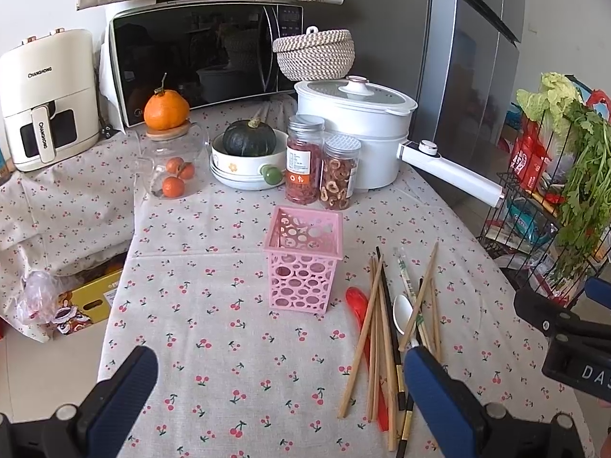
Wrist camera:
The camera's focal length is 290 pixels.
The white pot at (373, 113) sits 40.6 centimeters from the camera.
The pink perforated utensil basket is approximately 6.8 centimeters in width.
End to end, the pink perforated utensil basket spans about 11.7 centimeters.
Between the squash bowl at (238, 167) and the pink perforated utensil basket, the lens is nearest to the pink perforated utensil basket.
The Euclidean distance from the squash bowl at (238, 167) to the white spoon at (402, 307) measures 34.2 centimeters.
